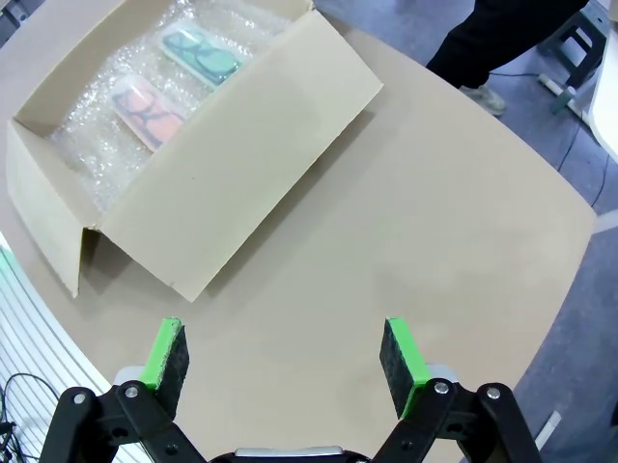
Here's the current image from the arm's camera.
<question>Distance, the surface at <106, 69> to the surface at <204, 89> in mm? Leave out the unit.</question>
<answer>171</answer>
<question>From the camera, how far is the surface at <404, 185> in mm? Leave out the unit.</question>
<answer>406</answer>
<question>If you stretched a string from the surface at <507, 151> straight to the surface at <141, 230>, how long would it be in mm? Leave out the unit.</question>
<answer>460</answer>
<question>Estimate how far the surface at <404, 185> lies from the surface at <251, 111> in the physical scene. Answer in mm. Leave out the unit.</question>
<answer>197</answer>
